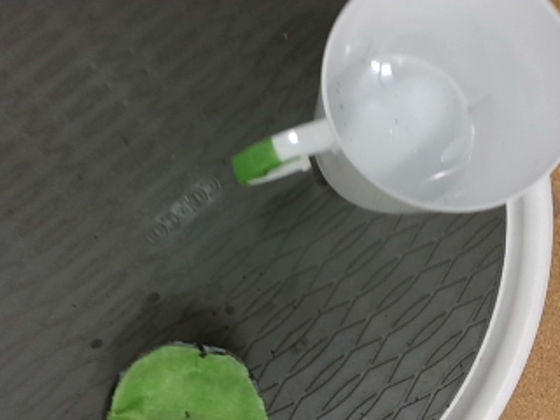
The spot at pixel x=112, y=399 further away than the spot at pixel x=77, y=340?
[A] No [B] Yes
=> [A] No
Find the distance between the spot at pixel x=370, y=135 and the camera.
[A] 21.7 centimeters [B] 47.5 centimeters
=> [A] 21.7 centimeters
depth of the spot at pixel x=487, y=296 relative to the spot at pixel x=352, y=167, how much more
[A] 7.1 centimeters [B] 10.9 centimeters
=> [A] 7.1 centimeters
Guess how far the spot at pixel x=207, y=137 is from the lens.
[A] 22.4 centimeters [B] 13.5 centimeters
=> [A] 22.4 centimeters
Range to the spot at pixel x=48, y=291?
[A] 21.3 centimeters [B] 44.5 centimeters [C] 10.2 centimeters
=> [A] 21.3 centimeters
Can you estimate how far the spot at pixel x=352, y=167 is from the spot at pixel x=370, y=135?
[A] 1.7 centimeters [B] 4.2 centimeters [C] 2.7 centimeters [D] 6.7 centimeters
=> [D] 6.7 centimeters
